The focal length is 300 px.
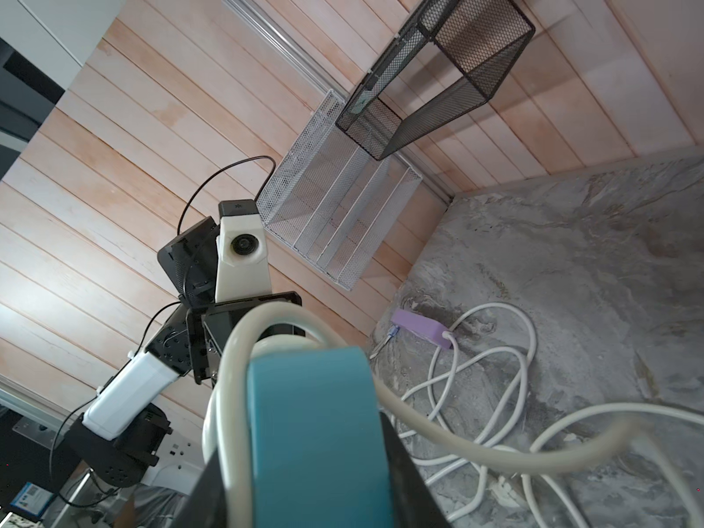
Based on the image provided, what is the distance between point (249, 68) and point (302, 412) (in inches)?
34.43

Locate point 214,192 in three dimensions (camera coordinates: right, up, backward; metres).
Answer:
(-0.361, 0.172, -0.722)

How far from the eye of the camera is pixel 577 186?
0.562 metres

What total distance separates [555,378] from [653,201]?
0.257 m

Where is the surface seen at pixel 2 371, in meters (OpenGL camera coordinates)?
(-0.813, -0.234, -0.582)

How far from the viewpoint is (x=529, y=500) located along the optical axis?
34.2 cm

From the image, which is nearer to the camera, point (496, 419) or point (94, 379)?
point (496, 419)

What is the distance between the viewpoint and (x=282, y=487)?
0.209 ft

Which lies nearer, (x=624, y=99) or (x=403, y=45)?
(x=403, y=45)

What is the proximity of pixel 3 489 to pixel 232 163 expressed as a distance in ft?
2.922

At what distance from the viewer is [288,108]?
77.7 cm

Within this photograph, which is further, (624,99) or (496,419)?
(624,99)

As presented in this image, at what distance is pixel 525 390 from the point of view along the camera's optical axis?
0.417 metres

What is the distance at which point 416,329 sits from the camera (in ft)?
1.932

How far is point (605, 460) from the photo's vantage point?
0.334 meters

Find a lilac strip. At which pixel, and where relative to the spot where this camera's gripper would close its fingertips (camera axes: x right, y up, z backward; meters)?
(422,326), offset (0.138, -0.059, -0.481)

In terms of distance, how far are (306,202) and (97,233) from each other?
509 millimetres

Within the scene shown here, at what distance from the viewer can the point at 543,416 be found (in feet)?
1.304
